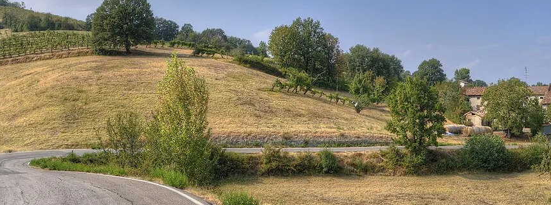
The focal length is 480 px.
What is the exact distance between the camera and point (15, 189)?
52.8ft

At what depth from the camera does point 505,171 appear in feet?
156

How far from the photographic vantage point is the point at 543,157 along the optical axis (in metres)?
28.9

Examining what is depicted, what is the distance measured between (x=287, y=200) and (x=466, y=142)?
28105 mm

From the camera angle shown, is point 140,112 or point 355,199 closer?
point 355,199

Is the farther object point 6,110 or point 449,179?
point 6,110

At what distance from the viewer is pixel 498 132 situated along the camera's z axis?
7282 centimetres

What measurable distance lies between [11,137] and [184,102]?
32.8 meters

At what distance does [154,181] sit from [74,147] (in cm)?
2630

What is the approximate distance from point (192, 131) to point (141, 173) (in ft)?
14.8

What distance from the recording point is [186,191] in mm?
17904

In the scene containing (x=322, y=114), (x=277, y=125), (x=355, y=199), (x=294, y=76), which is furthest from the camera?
(x=294, y=76)

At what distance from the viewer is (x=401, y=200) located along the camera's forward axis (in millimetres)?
33952

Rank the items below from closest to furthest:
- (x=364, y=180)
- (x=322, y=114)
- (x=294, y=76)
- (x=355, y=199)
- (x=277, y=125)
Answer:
(x=355, y=199) < (x=364, y=180) < (x=277, y=125) < (x=322, y=114) < (x=294, y=76)

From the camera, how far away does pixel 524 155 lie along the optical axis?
48.8m

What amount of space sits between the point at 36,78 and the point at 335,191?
5160 centimetres

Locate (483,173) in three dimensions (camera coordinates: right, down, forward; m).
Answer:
(16.93, 5.90, 46.69)

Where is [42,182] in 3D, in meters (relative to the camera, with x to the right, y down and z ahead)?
(-9.84, 3.43, 18.67)

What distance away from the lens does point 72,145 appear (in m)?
44.5

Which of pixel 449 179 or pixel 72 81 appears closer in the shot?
pixel 449 179

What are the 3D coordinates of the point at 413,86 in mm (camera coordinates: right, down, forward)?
(11644, -1582, 46740)

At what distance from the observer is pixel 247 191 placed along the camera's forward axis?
33.0 meters

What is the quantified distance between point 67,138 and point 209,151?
80.2 ft
